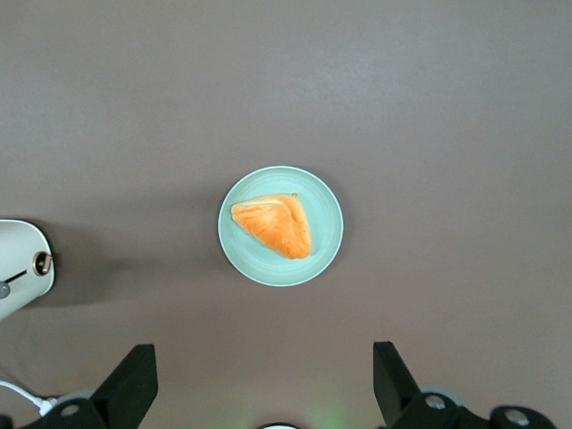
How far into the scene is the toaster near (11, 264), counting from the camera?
52.8 centimetres.

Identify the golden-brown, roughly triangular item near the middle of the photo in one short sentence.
It is a piece of bread or pastry.

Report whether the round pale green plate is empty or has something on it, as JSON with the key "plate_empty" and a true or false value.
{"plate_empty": false}

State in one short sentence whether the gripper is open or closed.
The gripper is open.

